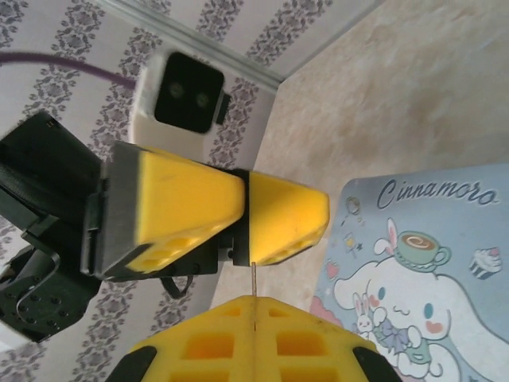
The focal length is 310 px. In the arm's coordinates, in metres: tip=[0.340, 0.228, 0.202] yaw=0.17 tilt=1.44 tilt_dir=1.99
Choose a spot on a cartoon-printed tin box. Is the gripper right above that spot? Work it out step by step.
Cartoon-printed tin box: at (414, 278)
Spot straight below the gripper: (504, 374)
Offset right in the picture ≈ -0.019 m
Offset up in the picture ≈ 0.056 m
Picture right, in the arm's axes = (cos(yaw), sin(yaw)) = (cos(0.17), sin(0.17)) = (0.986, 0.169)
Picture up, in the arm's axes = (-sin(yaw), cos(yaw)) = (-0.169, 0.986)
Move = offset right × picture right + offset up × picture up = -0.019 × (0.986, 0.169) + 0.056 × (-0.169, 0.986) = (-0.028, 0.052) m
New position = tip + move = (0.340, 0.228) + (-0.028, 0.052) = (0.312, 0.280) m
Distance to move = √((-0.028)² + 0.052²) = 0.059 m
Lined up (within 0.02 m)? 0.059 ≥ 0.02, so no
